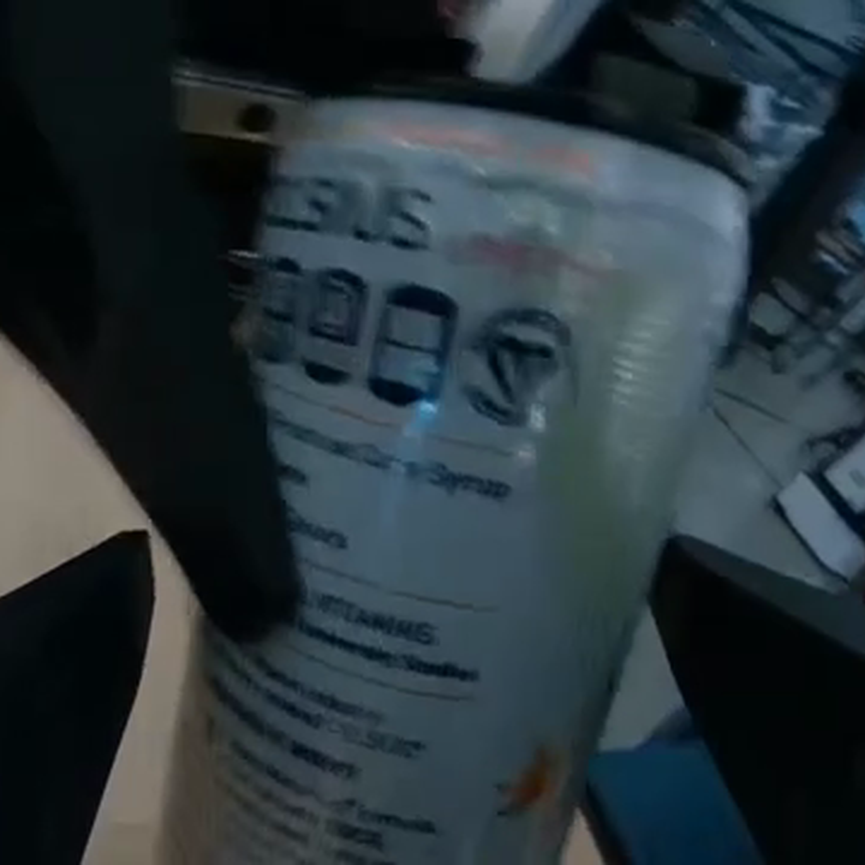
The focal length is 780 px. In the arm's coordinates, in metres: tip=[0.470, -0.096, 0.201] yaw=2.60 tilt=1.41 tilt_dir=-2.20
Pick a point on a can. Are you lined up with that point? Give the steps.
Can: pixel (500, 243)
Spot straight below the gripper: (421, 575)
Offset right in the picture ≈ -0.019 m, ignoring height (the point only appears right of the landing spot because of the viewpoint)
Offset up in the picture ≈ -0.010 m, ignoring height (the point only appears above the landing spot because of the viewpoint)
Picture right, in the arm's axes = (cos(yaw), sin(yaw)) = (cos(2.60), sin(2.60)) = (-0.857, 0.516)
Picture up, in the arm's axes = (-sin(yaw), cos(yaw)) = (-0.516, -0.857)
Move = offset right × picture right + offset up × picture up = -0.019 × (-0.857, 0.516) + (-0.010) × (-0.516, -0.857) = (0.021, -0.001) m
Goal = tip + move = (0.470, -0.096) + (0.021, -0.001) = (0.491, -0.097) m
Distance to move = √(0.021² + (-0.001)²) = 0.021 m
Lined up (within 0.02 m)? 0.021 ≥ 0.02, so no
